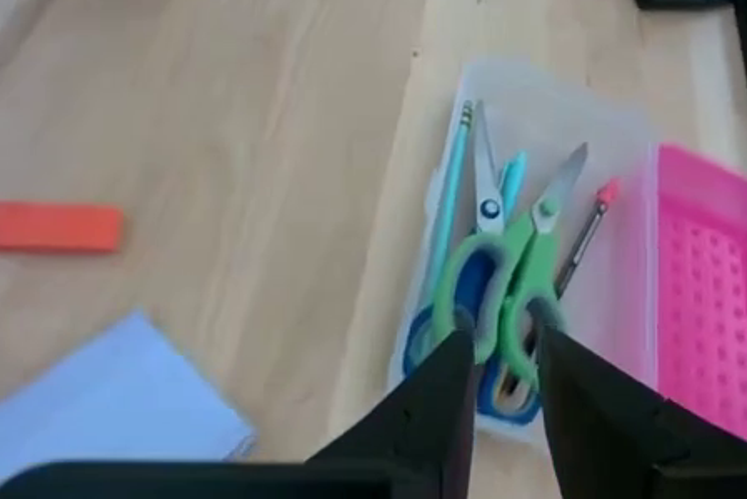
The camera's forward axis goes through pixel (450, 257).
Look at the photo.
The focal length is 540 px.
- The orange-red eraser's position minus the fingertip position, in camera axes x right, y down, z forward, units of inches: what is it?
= (-7.4, -1.2, 4.5)
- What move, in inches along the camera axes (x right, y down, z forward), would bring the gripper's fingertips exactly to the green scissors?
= (0.9, -1.0, 6.6)
